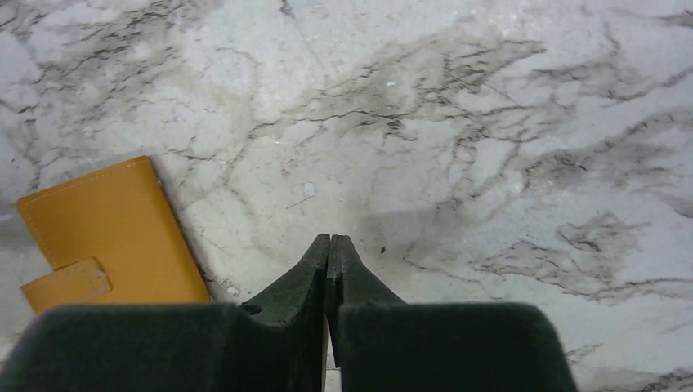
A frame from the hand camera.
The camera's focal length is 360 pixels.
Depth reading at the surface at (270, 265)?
195 millimeters or so.
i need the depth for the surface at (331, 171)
Approximately 174 millimeters.
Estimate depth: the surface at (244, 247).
Its depth is about 195 millimeters.
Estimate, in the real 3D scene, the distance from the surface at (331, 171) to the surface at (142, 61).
Around 111 millimeters, point to point.
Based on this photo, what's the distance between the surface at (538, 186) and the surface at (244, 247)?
Roughly 150 millimeters in a straight line.
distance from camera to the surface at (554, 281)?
Around 167 millimeters.
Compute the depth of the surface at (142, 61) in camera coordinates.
177 millimeters from the camera.
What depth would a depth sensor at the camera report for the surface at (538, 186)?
Roughly 157 millimeters from the viewpoint.
